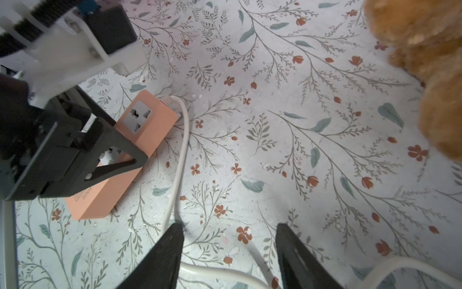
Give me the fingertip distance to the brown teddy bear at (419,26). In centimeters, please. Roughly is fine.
18 centimeters
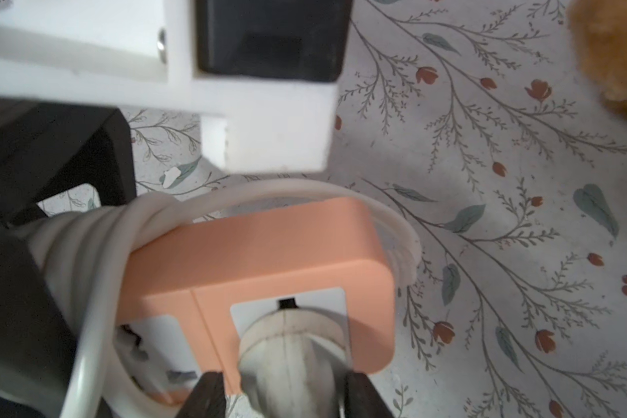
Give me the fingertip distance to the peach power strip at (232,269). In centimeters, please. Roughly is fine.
4 centimeters
